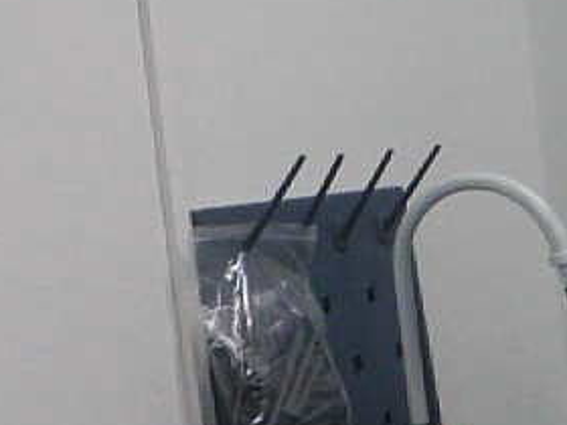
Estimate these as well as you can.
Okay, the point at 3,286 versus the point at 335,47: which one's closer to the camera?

It looks like the point at 3,286 is nearer.

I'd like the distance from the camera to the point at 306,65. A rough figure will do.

1.3 meters.

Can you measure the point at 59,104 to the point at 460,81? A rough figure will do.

The distance is about 0.8 meters.

